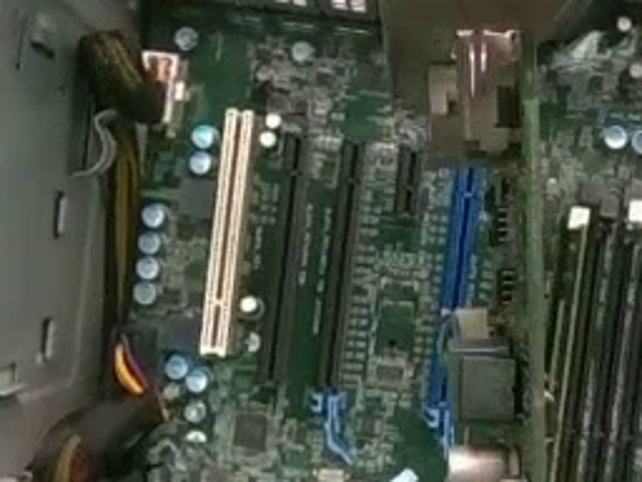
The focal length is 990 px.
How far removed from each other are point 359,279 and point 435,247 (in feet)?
0.096

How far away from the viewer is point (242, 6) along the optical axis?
363mm

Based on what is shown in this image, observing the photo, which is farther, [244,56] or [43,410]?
[244,56]

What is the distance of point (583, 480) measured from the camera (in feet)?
1.130

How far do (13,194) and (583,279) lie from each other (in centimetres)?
19.1

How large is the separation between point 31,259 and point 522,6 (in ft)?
0.674

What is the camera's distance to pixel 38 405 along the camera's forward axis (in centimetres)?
30.4

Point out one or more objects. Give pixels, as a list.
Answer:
- gpu (477, 453)

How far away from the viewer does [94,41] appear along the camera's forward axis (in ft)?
0.976

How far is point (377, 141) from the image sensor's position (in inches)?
14.06

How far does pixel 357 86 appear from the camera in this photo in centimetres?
35.9

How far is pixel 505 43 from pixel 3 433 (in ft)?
0.677

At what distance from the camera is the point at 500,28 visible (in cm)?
12.1

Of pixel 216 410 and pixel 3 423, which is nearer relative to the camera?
pixel 3 423

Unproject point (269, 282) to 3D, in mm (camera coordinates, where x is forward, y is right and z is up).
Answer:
(358, -18, -15)

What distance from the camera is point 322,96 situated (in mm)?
360

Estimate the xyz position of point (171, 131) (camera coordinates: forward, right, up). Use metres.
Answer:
(0.360, -0.052, 0.038)
